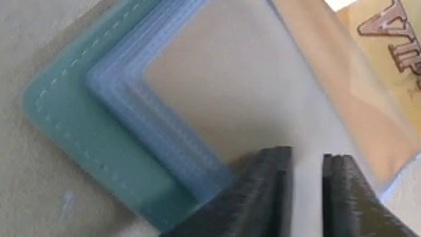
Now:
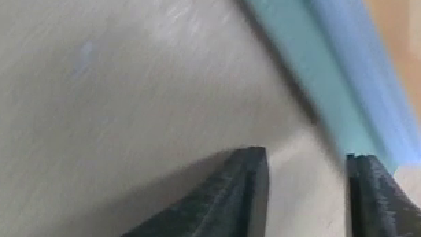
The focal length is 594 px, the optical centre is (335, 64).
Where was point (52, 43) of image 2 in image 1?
[38, 195]
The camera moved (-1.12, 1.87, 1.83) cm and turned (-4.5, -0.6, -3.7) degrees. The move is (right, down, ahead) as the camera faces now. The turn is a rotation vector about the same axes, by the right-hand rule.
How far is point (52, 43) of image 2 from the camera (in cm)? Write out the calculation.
Match in image 1: (38, 195)
Lens distortion: small
Without the rotation = (38, 195) rotated by (4.5, 0.6, 3.7) degrees = (43, 128)
Parallax in y = 128 − 43 = 85 px
Pixels from centre = 128 − 64 = 64 px
Depth = (focal length × move down − pixels from centre × move ahead) / parallax = (594 × 1.87 − 64 × 1.83) / 85 = (1110.78 − 117.12) / 85 = 993.66 / 85 = 11.7 cm
